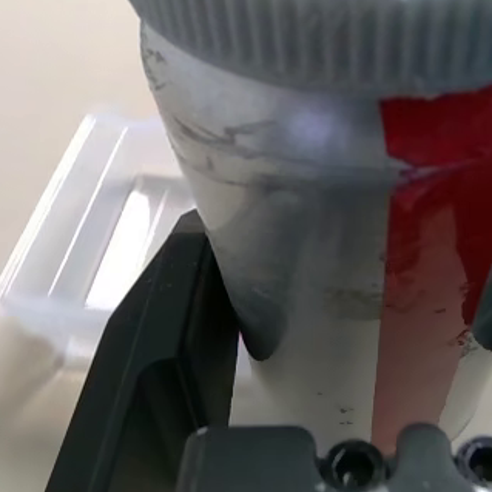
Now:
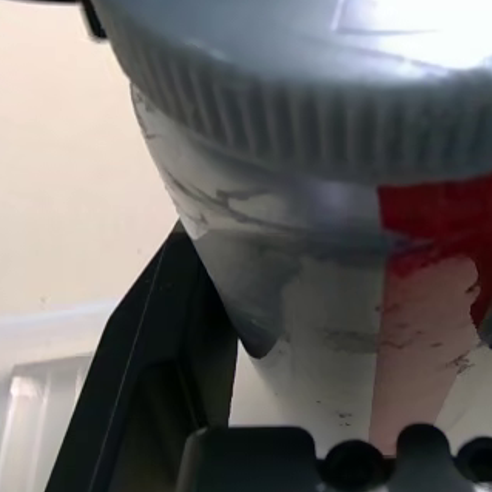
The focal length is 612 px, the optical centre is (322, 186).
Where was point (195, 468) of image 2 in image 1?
on the gripper
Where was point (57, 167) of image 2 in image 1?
hidden
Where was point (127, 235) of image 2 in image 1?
hidden
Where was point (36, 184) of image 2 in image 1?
hidden
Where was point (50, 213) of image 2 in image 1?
hidden
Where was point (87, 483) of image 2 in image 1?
on the gripper
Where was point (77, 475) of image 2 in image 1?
on the gripper
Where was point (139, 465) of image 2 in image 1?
on the gripper
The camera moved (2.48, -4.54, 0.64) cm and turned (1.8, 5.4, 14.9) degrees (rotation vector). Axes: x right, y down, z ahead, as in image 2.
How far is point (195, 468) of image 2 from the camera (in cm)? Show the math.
Match in image 1: it moves with the camera, so can't triangulate
Depth by eye: about 6.1 cm
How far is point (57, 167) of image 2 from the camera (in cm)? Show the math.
Match in image 1: hidden, so can't triangulate
Depth by eye: about 29.5 cm
